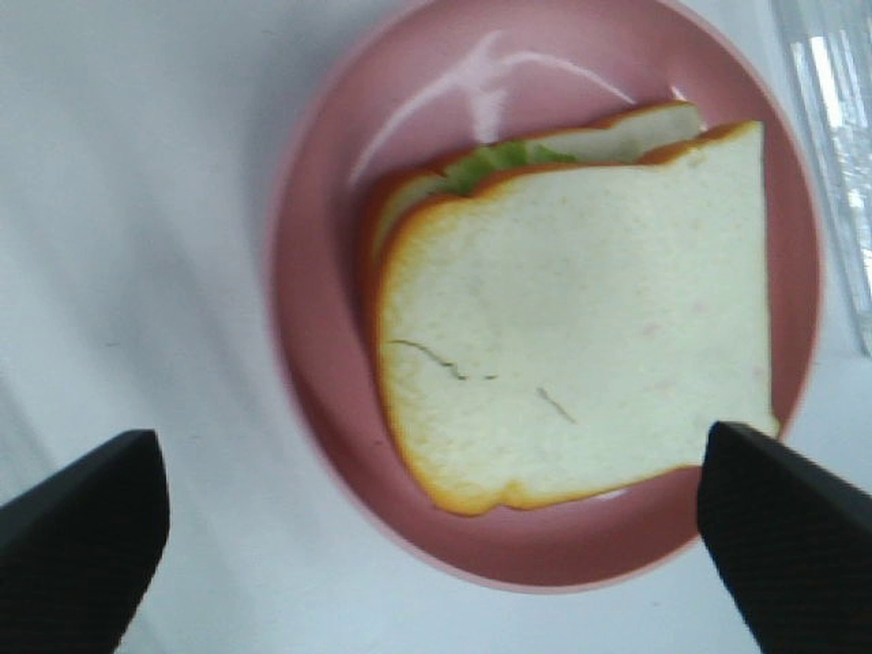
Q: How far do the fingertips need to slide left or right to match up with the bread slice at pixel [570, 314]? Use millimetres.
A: Right: 45 millimetres
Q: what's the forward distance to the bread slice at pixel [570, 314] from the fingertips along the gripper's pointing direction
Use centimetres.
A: 9.7 centimetres
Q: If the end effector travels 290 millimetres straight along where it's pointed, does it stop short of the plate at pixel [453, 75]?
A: No
